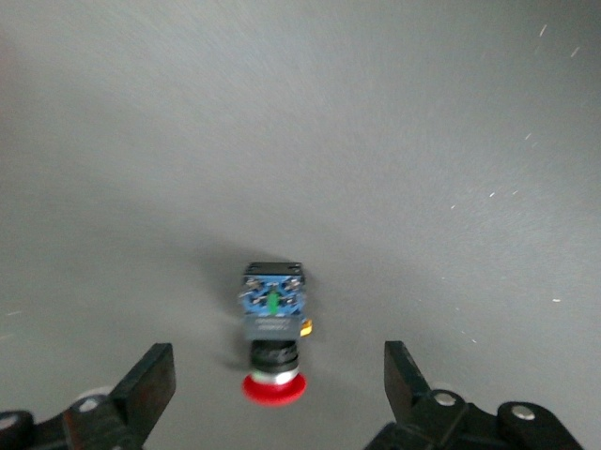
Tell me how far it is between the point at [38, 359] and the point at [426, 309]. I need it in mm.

Around 257 millimetres.

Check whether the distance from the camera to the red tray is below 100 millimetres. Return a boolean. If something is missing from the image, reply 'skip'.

skip

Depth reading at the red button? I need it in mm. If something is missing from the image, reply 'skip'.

Around 214 millimetres.

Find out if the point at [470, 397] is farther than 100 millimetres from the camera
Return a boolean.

True

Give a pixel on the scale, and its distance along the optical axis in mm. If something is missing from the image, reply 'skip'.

skip

